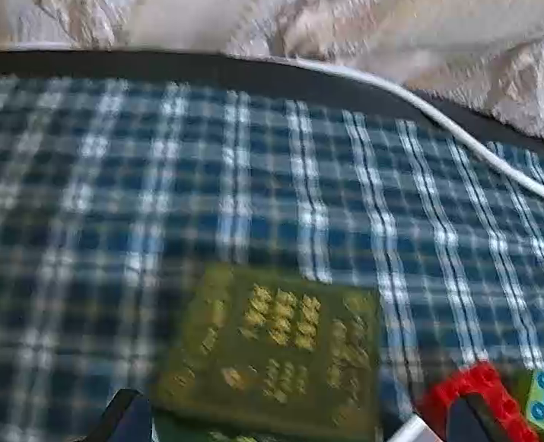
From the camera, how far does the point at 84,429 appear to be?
142mm

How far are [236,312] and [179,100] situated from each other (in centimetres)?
16.2

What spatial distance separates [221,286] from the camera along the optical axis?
0.536 feet

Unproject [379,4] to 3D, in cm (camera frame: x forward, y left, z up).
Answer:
(26.7, -6.5, 13.7)

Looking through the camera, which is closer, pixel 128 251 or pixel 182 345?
pixel 182 345

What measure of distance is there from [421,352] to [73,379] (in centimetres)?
14.4

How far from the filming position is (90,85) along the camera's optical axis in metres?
0.265

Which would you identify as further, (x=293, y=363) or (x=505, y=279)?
(x=505, y=279)

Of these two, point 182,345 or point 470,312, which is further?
point 470,312

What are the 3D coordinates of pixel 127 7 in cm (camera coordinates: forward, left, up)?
(27.6, 9.5, 14.1)

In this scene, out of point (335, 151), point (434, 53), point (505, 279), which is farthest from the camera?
point (434, 53)

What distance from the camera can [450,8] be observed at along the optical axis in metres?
0.251

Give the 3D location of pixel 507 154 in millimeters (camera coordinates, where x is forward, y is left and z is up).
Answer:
(319, -175, 54)

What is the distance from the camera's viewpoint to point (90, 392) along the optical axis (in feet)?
0.497

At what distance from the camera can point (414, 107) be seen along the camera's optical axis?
31.8cm

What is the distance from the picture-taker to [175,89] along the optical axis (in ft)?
0.907

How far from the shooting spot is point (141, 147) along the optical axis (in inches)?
9.36

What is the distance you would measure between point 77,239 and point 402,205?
0.551 ft

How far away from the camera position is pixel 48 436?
0.137 metres

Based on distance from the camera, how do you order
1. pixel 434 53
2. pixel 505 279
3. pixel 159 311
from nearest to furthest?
pixel 159 311 → pixel 505 279 → pixel 434 53

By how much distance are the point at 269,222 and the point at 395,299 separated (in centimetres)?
6.8

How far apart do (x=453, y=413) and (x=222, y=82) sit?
24.5 centimetres

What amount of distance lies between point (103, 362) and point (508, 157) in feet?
0.996
